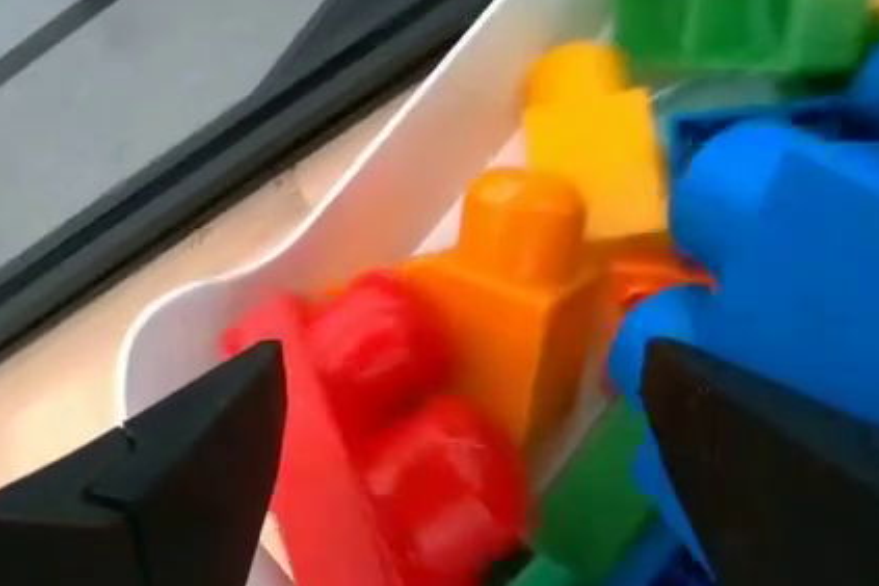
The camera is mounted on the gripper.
Input: If the red block seen at x=393, y=412 shifted slightly right in the frame, would the horizontal distance between the red block seen at x=393, y=412 and the orange block seen at x=528, y=287 shrink?
[a] yes
[b] no
Output: a
Input: With y measured upward from the image's bottom edge, is the y of the red block seen at x=393, y=412 less than the y of the orange block seen at x=528, y=287?
[a] no
[b] yes
Output: b
